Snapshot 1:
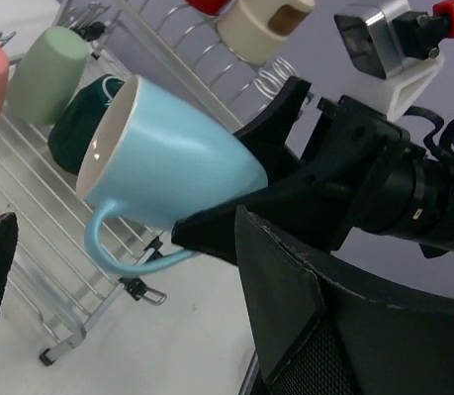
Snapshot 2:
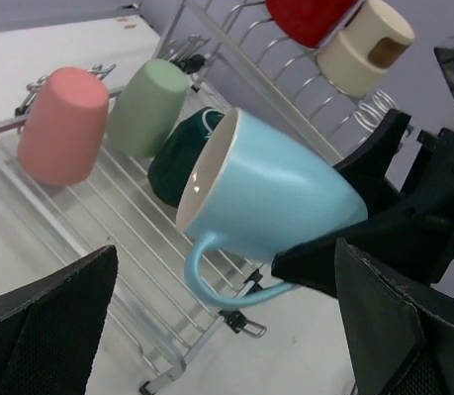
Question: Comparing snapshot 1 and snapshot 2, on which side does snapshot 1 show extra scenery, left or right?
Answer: right

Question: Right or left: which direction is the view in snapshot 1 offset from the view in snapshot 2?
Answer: right

